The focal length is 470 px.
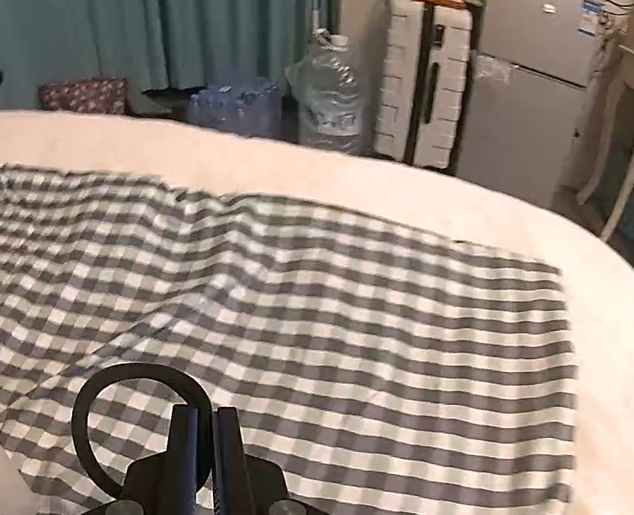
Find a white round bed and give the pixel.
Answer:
(619, 396)

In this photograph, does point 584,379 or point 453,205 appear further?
point 453,205

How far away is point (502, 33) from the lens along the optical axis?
4.110ft

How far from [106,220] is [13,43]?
56.19 inches

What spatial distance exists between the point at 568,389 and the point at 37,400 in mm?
302

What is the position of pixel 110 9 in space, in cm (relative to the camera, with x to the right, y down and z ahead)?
(-79.7, -107.7, 164.3)

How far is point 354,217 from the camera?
1.084 ft

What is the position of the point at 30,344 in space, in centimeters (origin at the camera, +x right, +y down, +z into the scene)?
(-16.9, 5.1, 23.8)

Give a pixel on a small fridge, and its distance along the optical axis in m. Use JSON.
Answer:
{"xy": [537, 77], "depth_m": 1.295}

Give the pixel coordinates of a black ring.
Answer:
(89, 394)

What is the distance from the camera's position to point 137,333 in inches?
9.91

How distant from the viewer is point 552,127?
4.517 feet

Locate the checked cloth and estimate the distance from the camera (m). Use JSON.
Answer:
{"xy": [317, 336], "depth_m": 0.265}

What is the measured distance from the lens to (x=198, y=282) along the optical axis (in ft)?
0.93

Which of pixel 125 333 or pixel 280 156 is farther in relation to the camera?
pixel 280 156

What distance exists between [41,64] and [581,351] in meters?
1.79

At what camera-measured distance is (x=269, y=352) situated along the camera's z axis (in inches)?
10.05

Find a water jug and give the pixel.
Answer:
(328, 91)

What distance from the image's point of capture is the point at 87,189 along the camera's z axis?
33.4cm

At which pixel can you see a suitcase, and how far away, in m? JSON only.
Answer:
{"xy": [426, 85], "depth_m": 1.412}

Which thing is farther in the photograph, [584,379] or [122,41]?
[122,41]

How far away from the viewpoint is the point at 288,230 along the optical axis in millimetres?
318

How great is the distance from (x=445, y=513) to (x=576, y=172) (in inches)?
75.91
